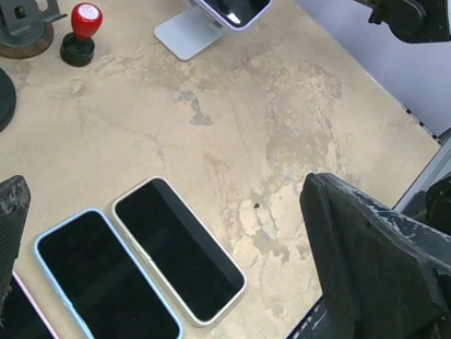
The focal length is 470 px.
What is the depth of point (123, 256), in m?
0.446
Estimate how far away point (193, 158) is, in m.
0.561
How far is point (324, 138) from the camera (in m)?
0.671
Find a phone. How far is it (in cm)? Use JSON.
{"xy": [200, 272], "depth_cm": 46.8}
